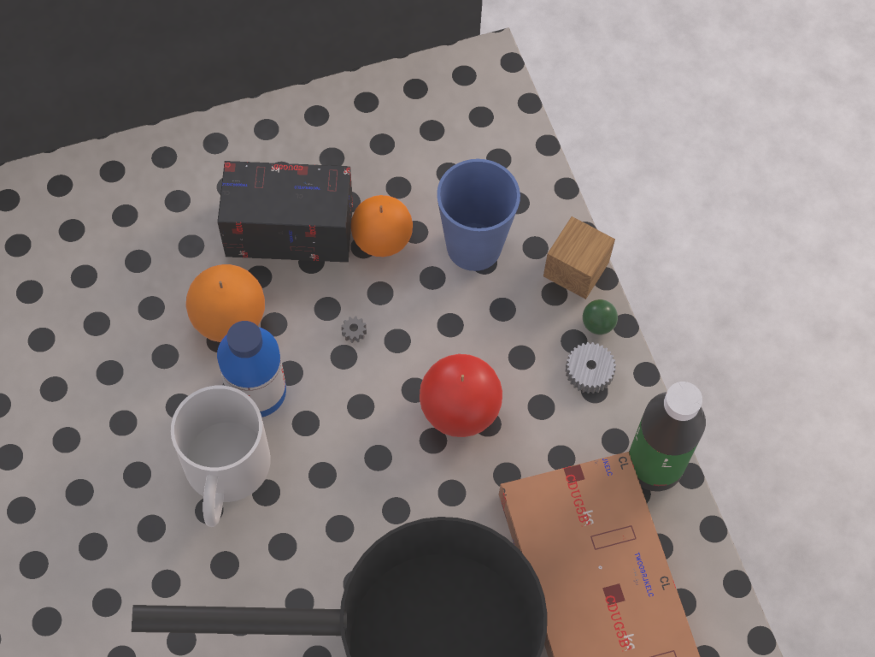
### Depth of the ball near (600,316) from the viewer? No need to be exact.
5 feet

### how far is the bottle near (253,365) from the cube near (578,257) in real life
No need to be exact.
1 foot

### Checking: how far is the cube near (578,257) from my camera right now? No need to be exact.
5 feet

